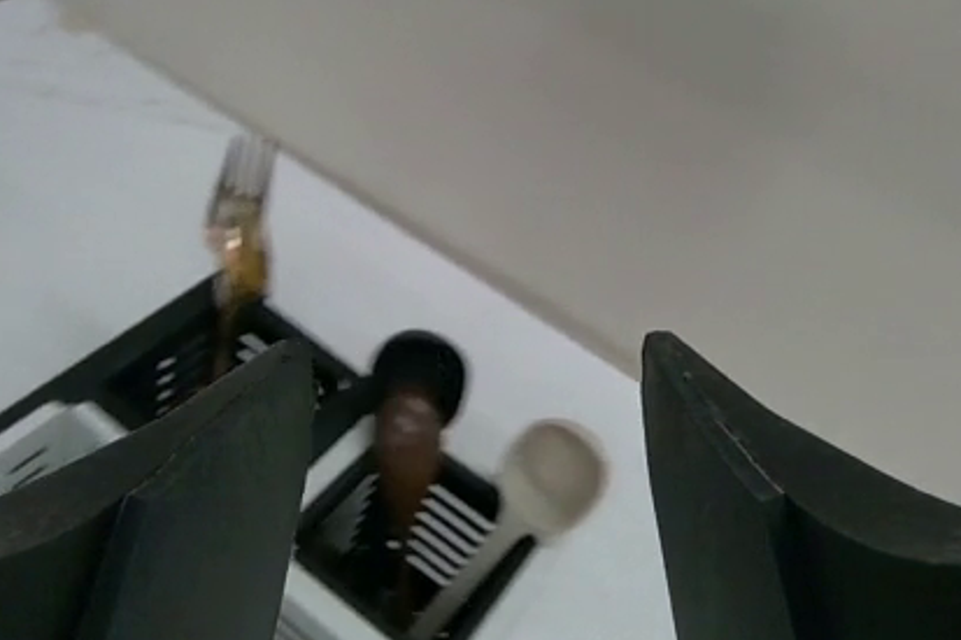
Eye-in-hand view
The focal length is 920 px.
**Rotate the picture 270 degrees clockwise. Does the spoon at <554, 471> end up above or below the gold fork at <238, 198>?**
above

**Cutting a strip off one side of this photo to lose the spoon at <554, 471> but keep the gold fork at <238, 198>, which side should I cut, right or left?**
right

